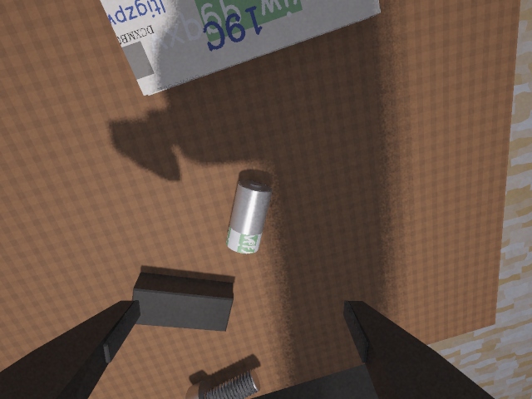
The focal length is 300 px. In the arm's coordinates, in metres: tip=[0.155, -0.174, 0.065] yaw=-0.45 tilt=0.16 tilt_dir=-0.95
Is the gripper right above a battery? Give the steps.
Battery: pixel (248, 216)
Where the gripper would land: (233, 226)
Gap right in the picture ≈ 0.011 m
Gap up in the picture ≈ 0.010 m
Picture right, in the arm's axes = (cos(yaw), sin(yaw)) = (cos(-0.45), sin(-0.45)) = (0.900, -0.435)
Picture up, in the arm's axes = (-sin(yaw), cos(yaw)) = (0.435, 0.900)
Move = gap right * picture right + gap up * picture up = 0.011 * (0.900, -0.435) + 0.010 * (0.435, 0.900) = (0.014, 0.004) m
New position = tip + move = (0.155, -0.174) + (0.014, 0.004) = (0.169, -0.170) m
Length of the move = sqrt(0.014^2 + 0.004^2) = 0.015 m
Lined up (within 0.02 m)? 0.015 < 0.02, so yes
